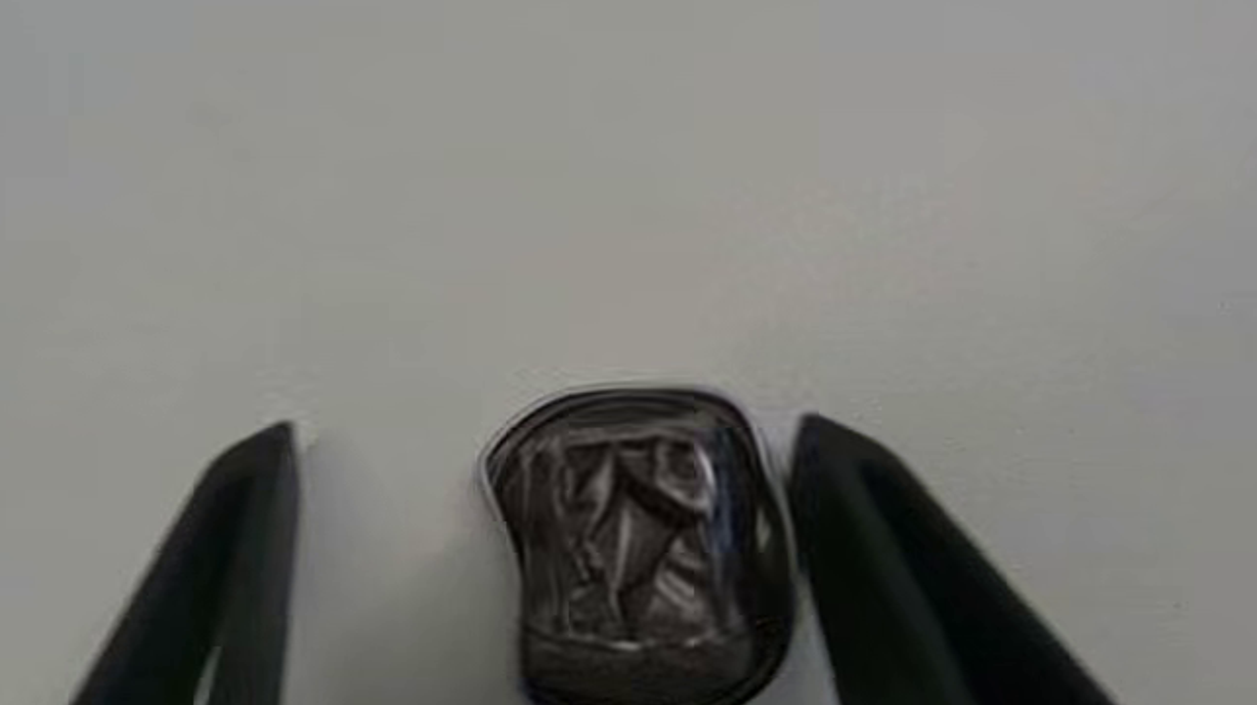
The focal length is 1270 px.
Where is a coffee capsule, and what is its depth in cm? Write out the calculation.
Pixel: (642, 555)
Edges: (516, 577), (783, 532)
Span in pixels = sqrt((783 - 516)**2 + (577 - 532)**2) = 271 px
Actual span ~ 2.7 cm
Distance = focal length * actual span / span in pixels = 1270 * 2.7 / 271 = 12.7 cm
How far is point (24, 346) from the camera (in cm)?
14.2
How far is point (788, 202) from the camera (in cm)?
13.9
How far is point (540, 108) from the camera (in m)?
0.142
